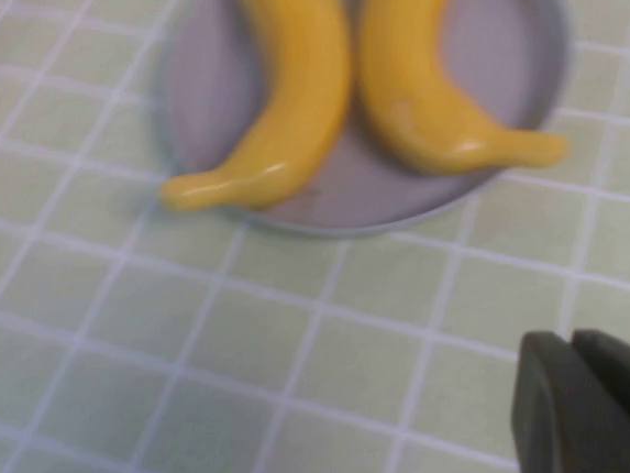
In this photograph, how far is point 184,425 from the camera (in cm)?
28.7

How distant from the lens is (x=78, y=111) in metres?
0.382

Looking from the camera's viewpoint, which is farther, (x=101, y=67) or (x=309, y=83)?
(x=101, y=67)

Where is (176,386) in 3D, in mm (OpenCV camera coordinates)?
(-62, 67, 297)

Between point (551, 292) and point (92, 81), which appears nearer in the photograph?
point (551, 292)

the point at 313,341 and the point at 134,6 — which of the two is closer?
the point at 313,341

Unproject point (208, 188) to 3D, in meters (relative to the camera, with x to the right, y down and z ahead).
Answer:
(-0.048, -0.022, 0.302)

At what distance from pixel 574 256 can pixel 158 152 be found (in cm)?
21.7

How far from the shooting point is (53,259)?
0.337 meters

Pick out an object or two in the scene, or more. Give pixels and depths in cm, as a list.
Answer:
- bananas (298, 81): 32.0 cm

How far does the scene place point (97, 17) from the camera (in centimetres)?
41.5

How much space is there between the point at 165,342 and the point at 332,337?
3.06 inches

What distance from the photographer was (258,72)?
38.0 centimetres

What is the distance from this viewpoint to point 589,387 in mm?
95

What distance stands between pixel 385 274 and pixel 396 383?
2.09 inches

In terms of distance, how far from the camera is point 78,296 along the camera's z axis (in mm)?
325

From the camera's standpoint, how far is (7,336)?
1.048ft

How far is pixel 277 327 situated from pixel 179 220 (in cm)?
8.0
